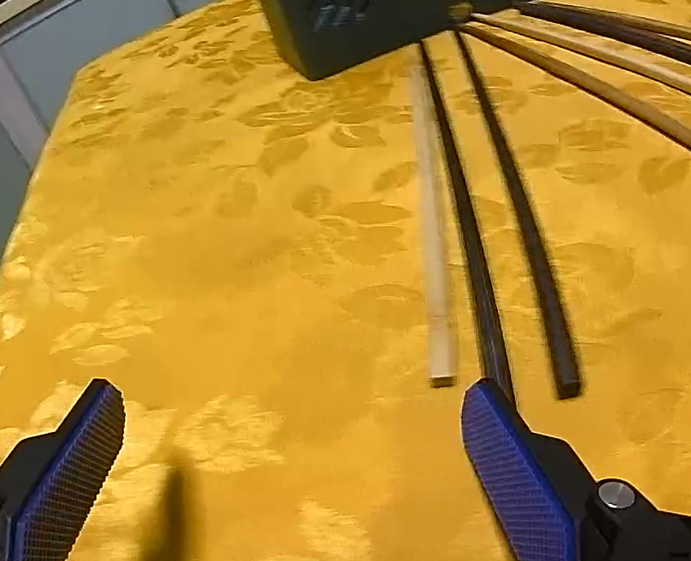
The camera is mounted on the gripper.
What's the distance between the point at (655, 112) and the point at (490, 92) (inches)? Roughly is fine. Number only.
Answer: 3
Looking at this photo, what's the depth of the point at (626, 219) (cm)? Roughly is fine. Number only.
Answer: 15
